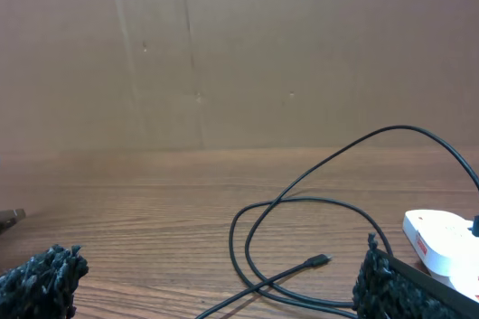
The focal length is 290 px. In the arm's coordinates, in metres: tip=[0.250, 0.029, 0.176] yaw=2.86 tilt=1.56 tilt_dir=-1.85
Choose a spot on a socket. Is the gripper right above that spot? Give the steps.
Socket: pixel (454, 242)
Spot straight below the gripper: below the image
Offset right in the image ≈ 0.202 m
Offset up in the image ≈ 0.137 m
Image right, in the arm's axes = (cos(yaw), sin(yaw)) = (cos(2.86), sin(2.86)) = (-0.961, 0.278)
Image up, in the arm's axes = (-sin(yaw), cos(yaw)) = (-0.278, -0.961)
Move = offset right × image right + offset up × image up = 0.202 × (-0.961, 0.278) + 0.137 × (-0.278, -0.961) = (-0.232, -0.076) m
New position = tip + move = (0.250, 0.029) + (-0.232, -0.076) = (0.018, -0.047) m
Length of the move = √((-0.232)² + (-0.076)²) = 0.244 m
Lined up (within 0.02 m)? 0.244 ≥ 0.02, so no
